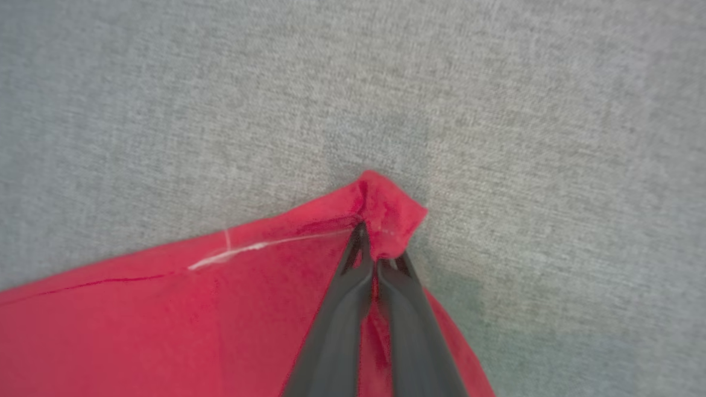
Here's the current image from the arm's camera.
please estimate depth for the spot at <634, 275>

0.088 meters

Give me the depth of the spot at <252, 291>.

0.100 meters

Could you tell me how far apart the spot at <520, 328> and the spot at <157, 244> really are?

0.129 meters

Estimate depth: the spot at <59, 319>.

0.112 meters

Distance of the spot at <421, 167> from camera < 0.06 meters?

no

Say the depth of the spot at <157, 244>.

0.108 meters

In this picture, how far from the camera is the spot at <520, 328>?

0.093 meters

Q: distance between the spot at <626, 373> and the spot at <421, 167>?

0.098 meters

